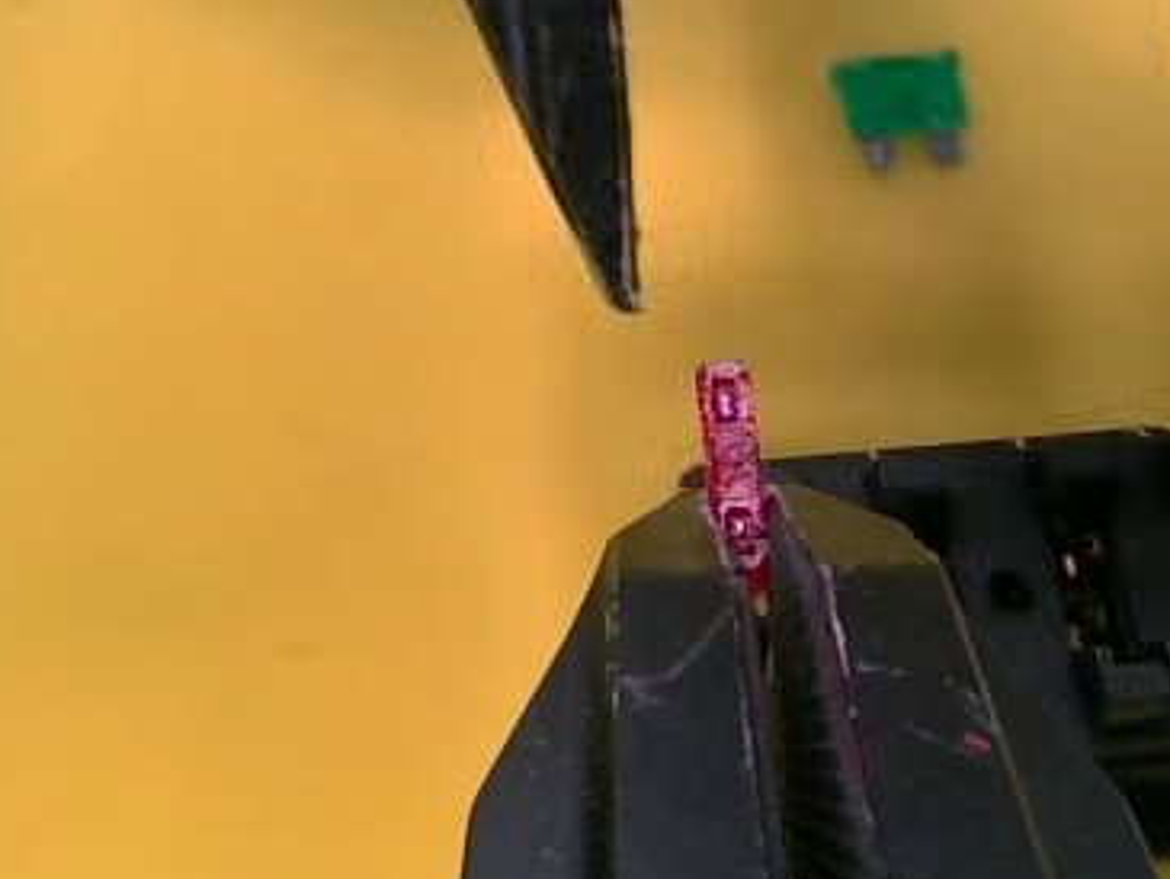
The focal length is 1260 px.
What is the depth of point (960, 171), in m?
0.183
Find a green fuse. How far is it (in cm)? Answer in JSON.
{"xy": [899, 97], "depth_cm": 18.8}
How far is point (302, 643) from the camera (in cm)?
15.5
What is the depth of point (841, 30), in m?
0.194
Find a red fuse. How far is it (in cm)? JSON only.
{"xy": [735, 482], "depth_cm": 10.5}
